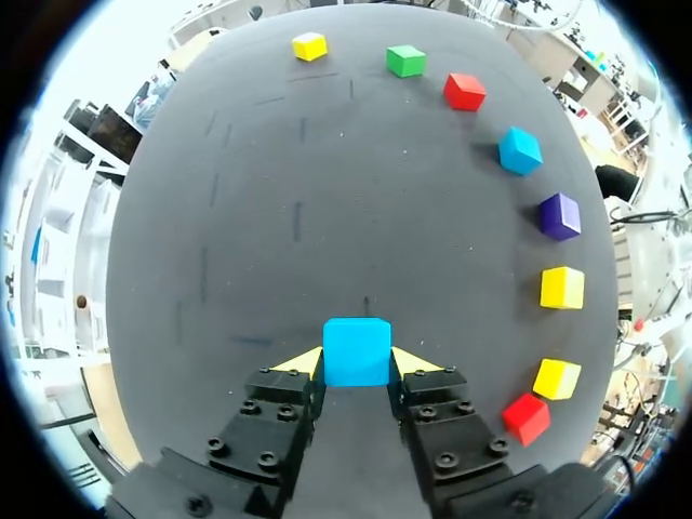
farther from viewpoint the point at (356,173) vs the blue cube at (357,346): the point at (356,173)
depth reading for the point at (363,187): 16 centimeters
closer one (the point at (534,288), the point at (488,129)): the point at (534,288)
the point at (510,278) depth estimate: 15 centimeters
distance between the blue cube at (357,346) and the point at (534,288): 16 centimeters
